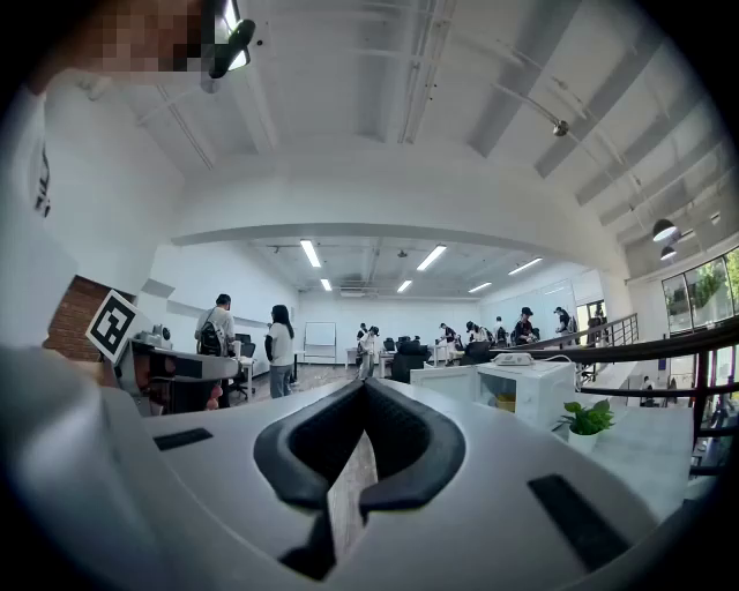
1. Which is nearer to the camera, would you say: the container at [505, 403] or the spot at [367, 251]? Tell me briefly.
the container at [505, 403]
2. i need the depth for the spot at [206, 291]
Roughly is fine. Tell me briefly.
About 2.3 meters from the camera.
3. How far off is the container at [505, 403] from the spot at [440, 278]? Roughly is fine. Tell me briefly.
Around 5.9 meters.
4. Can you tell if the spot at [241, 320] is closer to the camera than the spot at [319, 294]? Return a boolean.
true
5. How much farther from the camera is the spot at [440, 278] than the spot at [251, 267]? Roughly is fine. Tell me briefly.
Approximately 2.4 meters.
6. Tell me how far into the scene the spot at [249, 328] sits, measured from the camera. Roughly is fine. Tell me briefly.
3.7 meters, roughly.
